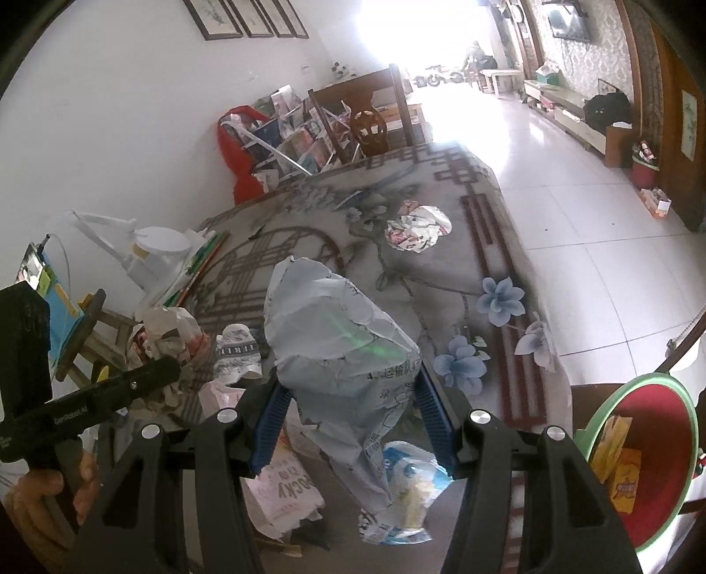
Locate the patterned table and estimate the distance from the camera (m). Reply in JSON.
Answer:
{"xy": [485, 220], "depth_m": 0.345}

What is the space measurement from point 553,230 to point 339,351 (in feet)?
5.180

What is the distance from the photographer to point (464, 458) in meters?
0.060

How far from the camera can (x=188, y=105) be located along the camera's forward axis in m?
0.768

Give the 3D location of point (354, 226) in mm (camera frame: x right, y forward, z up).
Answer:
(3, 450, 121)

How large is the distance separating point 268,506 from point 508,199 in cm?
181.9

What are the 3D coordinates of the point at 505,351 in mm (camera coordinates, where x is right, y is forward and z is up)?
(147, 229, -52)

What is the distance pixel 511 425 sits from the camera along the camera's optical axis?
0.608ft

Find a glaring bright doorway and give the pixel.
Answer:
[419, 35]

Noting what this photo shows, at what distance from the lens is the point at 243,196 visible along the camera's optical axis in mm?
1070

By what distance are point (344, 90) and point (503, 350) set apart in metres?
1.162

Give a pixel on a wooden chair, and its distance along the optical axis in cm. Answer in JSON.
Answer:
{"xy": [369, 118], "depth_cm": 97.9}

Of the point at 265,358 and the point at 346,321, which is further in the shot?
the point at 265,358

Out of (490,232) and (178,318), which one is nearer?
(178,318)

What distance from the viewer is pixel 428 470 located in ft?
0.563

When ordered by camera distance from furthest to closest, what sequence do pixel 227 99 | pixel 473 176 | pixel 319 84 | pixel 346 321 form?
1. pixel 319 84
2. pixel 227 99
3. pixel 473 176
4. pixel 346 321

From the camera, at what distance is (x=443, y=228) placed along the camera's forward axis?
33.2cm

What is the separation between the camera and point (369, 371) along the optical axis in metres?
0.089

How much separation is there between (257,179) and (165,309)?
1.089 meters

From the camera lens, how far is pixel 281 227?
556mm
